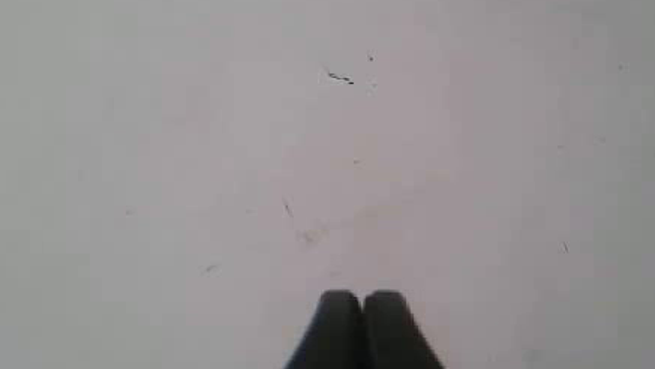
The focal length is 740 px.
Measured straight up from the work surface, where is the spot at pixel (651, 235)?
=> 0.000 m.
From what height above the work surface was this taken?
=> 0.211 m.
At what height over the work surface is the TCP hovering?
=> 0.101 m.
